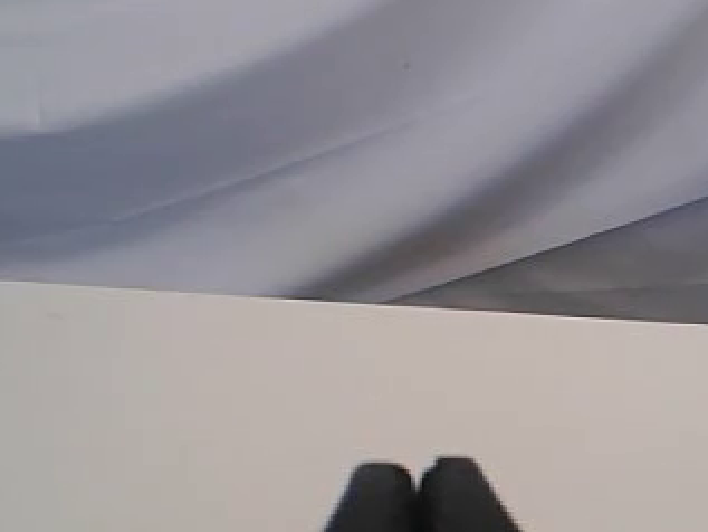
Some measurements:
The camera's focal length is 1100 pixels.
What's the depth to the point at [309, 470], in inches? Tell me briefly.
Looking through the camera, the point at [309, 470] is about 21.2 inches away.

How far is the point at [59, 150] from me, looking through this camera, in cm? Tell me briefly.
From where the picture was taken, the point at [59, 150] is about 104.2 centimetres away.

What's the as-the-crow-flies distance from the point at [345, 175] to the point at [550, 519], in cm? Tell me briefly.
The straight-line distance between the point at [345, 175] and the point at [550, 519] is 63.3 centimetres.

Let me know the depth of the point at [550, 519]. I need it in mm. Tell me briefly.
In camera coordinates, the point at [550, 519] has a depth of 483 millimetres.

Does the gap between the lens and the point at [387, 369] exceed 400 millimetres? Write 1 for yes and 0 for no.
1

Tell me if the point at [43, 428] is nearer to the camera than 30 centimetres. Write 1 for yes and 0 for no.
0

